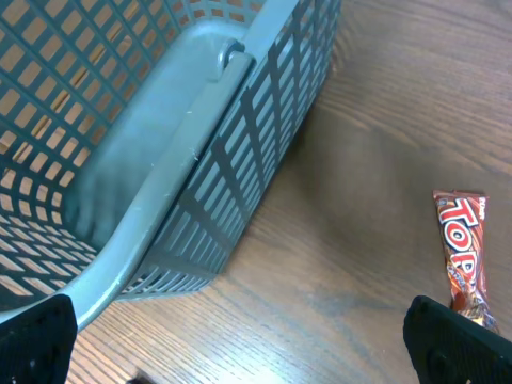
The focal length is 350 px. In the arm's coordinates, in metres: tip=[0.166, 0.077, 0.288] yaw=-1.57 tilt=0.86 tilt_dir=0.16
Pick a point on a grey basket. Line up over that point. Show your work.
Grey basket: at (100, 115)
Going straight down, the gripper lands at: (286, 330)
Offset right in the image ≈ -0.224 m
Offset up in the image ≈ 0.254 m
Image right, in the arm's axes = (cos(yaw), sin(yaw)) = (cos(-1.57), sin(-1.57)) = (0.001, -1.000)
Image up, in the arm's axes = (-sin(yaw), cos(yaw)) = (1.000, 0.001)
Move = offset right × image right + offset up × image up = -0.224 × (0.001, -1.000) + 0.254 × (1.000, 0.001) = (0.254, 0.224) m
Goal = tip + move = (0.166, 0.077) + (0.254, 0.224) = (0.420, 0.301) m
Length of the move = √(0.254² + 0.224²) = 0.339 m
Lined up already (within 0.02 m)? 0.339 ≥ 0.02, so no
